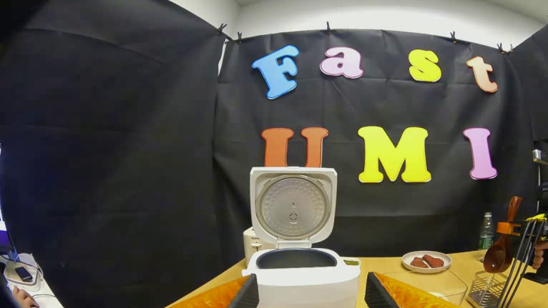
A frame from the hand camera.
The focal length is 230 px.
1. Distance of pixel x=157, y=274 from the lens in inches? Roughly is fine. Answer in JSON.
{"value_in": 29}
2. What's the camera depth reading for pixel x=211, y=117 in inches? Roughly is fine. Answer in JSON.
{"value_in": 43}
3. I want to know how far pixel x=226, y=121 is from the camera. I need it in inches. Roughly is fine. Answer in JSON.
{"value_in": 44}
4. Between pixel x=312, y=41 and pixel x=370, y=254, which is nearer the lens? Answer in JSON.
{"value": "pixel x=370, y=254"}
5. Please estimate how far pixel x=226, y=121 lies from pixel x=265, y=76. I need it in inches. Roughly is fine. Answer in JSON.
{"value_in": 13}
